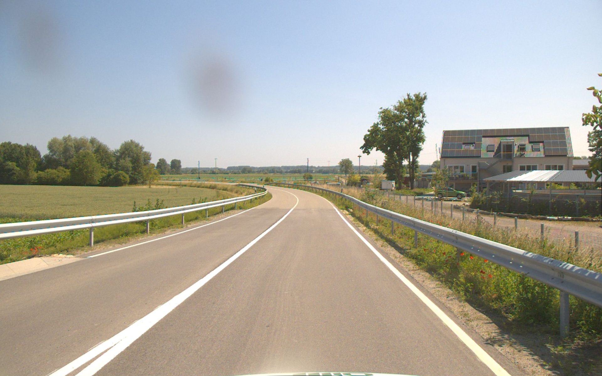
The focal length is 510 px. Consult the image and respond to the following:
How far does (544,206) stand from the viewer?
43806mm

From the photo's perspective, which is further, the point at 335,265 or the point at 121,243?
the point at 121,243

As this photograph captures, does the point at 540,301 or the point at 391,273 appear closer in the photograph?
the point at 540,301

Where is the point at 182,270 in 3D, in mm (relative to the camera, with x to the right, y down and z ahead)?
(-2215, 1476, 9108)

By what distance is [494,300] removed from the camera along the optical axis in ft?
23.4

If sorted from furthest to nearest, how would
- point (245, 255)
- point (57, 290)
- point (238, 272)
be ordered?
point (245, 255) > point (238, 272) > point (57, 290)

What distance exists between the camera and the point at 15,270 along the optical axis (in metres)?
9.40

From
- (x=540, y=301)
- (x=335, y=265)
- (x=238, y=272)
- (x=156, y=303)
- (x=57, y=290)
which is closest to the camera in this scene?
(x=540, y=301)

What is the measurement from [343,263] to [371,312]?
4067mm

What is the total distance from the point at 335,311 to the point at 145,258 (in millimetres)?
6111

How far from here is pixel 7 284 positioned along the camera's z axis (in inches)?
321

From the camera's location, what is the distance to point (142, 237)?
1637cm

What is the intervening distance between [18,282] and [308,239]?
8.10 meters

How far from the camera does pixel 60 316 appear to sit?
598 centimetres

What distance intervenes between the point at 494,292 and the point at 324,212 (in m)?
22.4

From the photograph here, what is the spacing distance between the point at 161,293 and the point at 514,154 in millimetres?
80727

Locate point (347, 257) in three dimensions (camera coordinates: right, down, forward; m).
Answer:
(0.92, 1.55, 11.33)

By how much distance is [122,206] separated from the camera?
57.3m

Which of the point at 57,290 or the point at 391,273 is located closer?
the point at 57,290

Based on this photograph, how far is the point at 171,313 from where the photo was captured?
610 centimetres

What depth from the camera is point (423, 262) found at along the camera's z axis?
10.3 meters

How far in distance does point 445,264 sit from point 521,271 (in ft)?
11.1

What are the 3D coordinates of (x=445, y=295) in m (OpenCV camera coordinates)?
(2.07, 1.56, 7.53)
